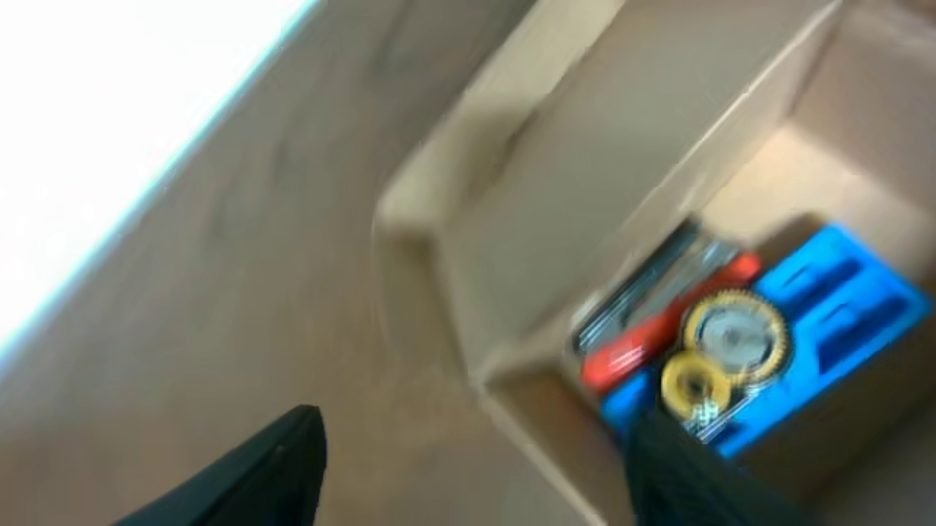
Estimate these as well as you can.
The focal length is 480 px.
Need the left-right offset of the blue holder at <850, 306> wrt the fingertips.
right: 0.171 metres
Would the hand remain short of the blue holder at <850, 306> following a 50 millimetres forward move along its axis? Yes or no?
yes
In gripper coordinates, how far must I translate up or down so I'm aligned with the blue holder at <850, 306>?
down: 0.038 metres
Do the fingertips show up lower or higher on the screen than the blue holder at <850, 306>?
lower
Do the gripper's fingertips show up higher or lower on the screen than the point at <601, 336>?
lower
